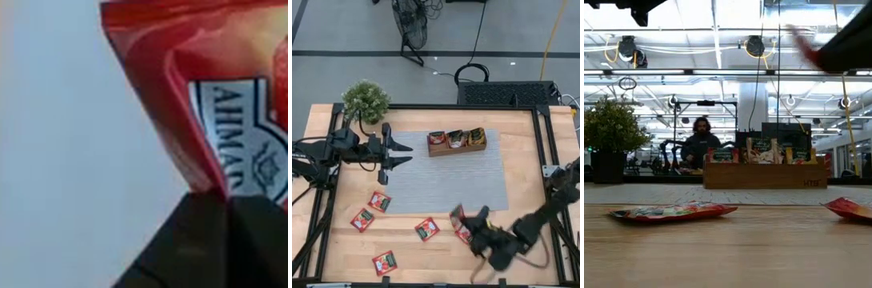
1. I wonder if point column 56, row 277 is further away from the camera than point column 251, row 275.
yep
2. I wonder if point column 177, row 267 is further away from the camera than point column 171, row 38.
nope
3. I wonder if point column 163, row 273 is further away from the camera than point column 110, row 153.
nope
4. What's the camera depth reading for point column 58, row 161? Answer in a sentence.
By my estimate, point column 58, row 161 is 11.0 inches from the camera.
